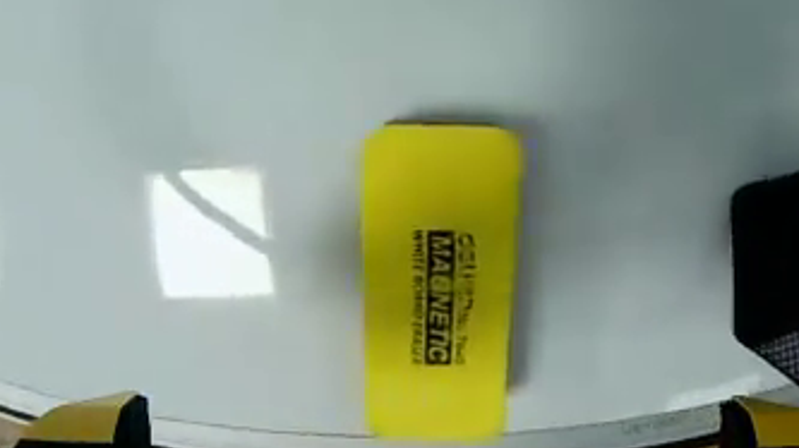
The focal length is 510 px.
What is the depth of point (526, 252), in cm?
18.2
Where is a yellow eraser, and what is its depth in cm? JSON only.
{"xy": [440, 183], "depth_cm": 15.1}
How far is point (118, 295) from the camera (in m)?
0.182
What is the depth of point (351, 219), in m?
0.179
